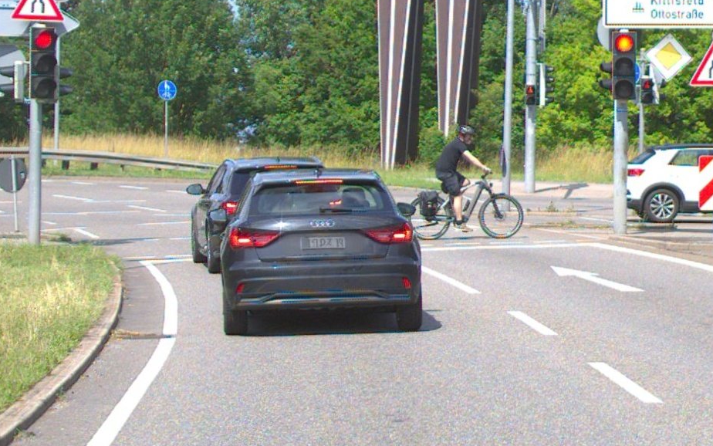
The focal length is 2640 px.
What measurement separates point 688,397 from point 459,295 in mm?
10968

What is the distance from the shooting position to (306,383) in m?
17.8

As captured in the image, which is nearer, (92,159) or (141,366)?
(141,366)

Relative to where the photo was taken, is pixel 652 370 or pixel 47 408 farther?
pixel 652 370

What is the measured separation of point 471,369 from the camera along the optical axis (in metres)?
18.8

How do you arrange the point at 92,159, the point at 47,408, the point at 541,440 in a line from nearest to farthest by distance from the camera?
the point at 541,440, the point at 47,408, the point at 92,159

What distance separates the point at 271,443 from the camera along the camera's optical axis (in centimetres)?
1424

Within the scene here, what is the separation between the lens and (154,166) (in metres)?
73.9

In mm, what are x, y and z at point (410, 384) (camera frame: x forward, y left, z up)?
(17537, -360, -1065)

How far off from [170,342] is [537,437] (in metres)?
7.79

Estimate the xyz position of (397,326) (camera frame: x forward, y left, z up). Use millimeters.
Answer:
(23047, -360, -897)

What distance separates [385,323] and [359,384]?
574 cm

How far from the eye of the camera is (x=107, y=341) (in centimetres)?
2074

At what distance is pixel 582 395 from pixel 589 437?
2.42 m

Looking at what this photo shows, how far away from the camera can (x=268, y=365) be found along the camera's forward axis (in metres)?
19.2

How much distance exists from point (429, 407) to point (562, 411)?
2.90 ft

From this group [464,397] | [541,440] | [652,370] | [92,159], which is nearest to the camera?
[541,440]

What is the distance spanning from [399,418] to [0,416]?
235 centimetres

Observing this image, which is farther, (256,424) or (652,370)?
(652,370)

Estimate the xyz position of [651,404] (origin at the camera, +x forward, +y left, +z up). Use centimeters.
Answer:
(1602, -180, -110)

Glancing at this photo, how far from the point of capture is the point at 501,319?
77.7ft

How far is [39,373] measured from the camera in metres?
16.7

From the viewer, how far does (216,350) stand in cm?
2077
